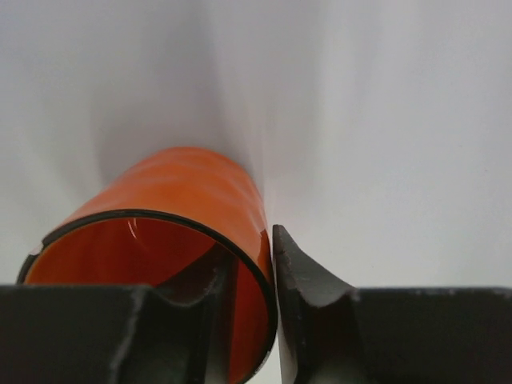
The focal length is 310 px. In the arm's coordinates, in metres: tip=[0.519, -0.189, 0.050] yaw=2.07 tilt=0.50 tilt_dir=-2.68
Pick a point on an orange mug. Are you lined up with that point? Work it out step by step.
Orange mug: pixel (186, 199)
Where the gripper would land: (254, 205)
Gap right in the image ≈ -0.023 m
Gap up in the image ≈ 0.033 m
Image right, in the arm's axes = (cos(yaw), sin(yaw)) = (cos(2.07), sin(2.07)) = (-0.479, 0.878)
Image up, in the arm's axes = (-sin(yaw), cos(yaw)) = (-0.878, -0.479)
Move = gap right × image right + gap up × image up = -0.023 × (-0.479, 0.878) + 0.033 × (-0.878, -0.479) = (-0.018, -0.036) m
Goal = tip + move = (0.519, -0.189) + (-0.018, -0.036) = (0.501, -0.225) m
Length of the move = √((-0.018)² + (-0.036)²) = 0.040 m
Lined up (within 0.02 m)? 0.040 ≥ 0.02, so no
